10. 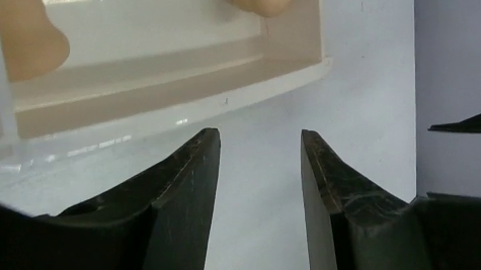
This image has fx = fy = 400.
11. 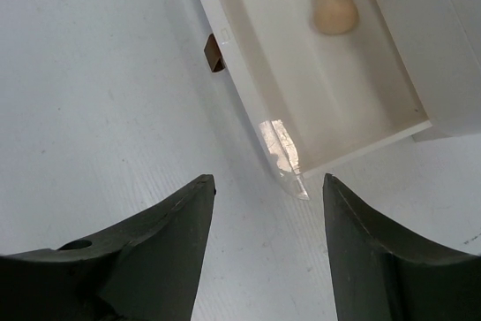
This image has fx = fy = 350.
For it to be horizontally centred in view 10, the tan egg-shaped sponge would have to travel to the right.
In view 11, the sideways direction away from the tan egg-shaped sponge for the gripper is left.
